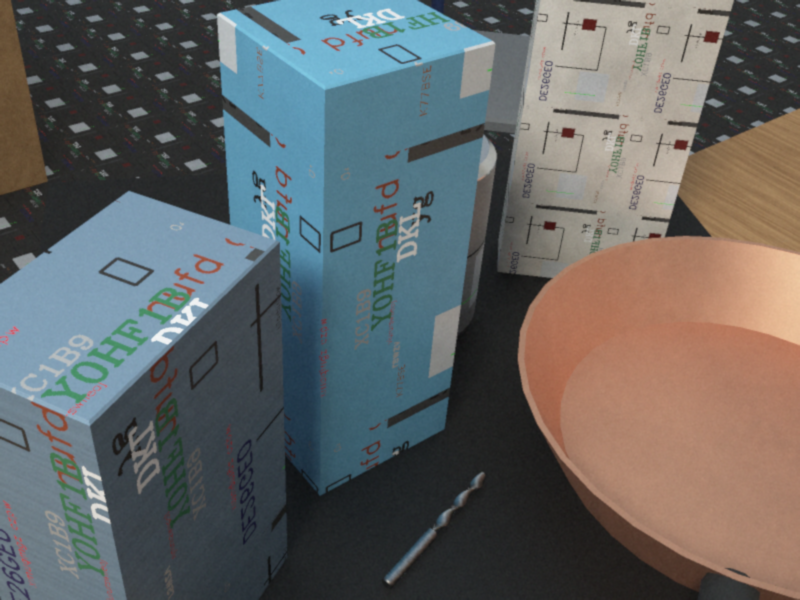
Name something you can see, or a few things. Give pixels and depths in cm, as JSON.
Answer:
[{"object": "box", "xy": [357, 209], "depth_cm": 33.4}]

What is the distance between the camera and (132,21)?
3106mm

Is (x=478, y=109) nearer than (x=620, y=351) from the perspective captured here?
Yes

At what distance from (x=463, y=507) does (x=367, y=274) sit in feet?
0.424

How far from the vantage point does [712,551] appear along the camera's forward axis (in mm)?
406

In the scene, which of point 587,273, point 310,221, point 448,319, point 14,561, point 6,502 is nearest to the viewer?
point 6,502

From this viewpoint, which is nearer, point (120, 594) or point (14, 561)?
point (120, 594)

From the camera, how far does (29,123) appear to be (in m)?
2.191

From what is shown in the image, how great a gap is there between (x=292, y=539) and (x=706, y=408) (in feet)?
0.731

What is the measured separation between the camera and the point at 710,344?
0.516 m

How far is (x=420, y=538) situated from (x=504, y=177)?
1.055 feet

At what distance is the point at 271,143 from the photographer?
338 mm

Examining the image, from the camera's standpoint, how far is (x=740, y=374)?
0.498 meters

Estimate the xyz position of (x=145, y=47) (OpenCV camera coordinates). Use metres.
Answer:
(-0.814, -0.807, 2.953)

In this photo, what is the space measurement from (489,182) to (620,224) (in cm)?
11.4

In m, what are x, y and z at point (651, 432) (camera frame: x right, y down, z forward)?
(0.125, 0.066, 0.460)

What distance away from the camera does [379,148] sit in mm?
325

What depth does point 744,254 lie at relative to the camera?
524mm
